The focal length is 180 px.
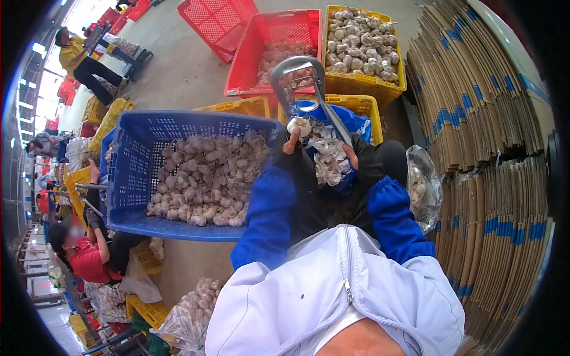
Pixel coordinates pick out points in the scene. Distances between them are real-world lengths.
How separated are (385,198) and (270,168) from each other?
267 mm

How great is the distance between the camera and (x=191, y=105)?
112.8cm

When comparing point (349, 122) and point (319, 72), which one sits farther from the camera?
point (349, 122)

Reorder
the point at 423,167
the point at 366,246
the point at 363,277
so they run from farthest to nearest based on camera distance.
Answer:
1. the point at 423,167
2. the point at 366,246
3. the point at 363,277

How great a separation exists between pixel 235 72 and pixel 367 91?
0.634 meters

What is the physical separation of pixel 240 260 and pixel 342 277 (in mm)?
205

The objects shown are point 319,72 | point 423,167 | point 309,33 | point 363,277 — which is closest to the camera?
point 363,277

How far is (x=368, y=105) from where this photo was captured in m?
0.626

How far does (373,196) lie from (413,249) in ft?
0.509

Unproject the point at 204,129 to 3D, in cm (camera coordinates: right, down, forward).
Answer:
(-29.6, -18.1, 64.4)

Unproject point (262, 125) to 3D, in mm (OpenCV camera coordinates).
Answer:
(-66, -171, 596)

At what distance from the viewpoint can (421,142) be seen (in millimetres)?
677

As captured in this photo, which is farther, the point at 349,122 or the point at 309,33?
the point at 309,33

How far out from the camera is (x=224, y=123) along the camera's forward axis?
589mm

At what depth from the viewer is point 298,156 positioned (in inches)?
17.33

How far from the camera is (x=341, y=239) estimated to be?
288 millimetres

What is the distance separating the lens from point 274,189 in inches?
15.45

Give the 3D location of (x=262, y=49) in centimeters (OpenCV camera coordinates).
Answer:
(-12.4, -82.0, 96.8)

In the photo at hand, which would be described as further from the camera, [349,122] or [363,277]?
[349,122]

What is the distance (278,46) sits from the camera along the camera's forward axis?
95.3cm

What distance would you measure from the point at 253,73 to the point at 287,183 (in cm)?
84.1

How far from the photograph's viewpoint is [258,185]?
41.5 centimetres

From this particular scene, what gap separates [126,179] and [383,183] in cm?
76.3
